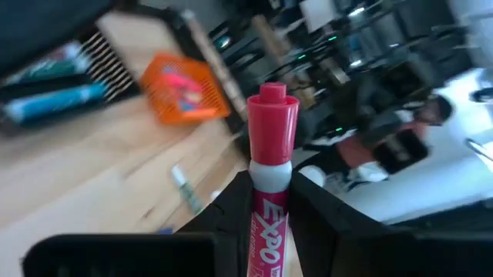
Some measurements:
> Please determine how far apart the orange basket at (189,68) and the pink cap at (273,107) are. No need to be exact. Reply in plain English.
In the real scene, the orange basket at (189,68) and the pink cap at (273,107) are separated by 42 cm, point to point.
> How long is the pink cap physically? No need to be exact. Reply in plain English.
At full length, the pink cap measures close to 3 cm.
> I'm wondering whether the pink cap is less wide than 4.2 cm. (Y/N)
Y.
> i need the depth for the pink cap
No need to be exact. Reply in plain English.
In camera coordinates, the pink cap has a depth of 8 cm.
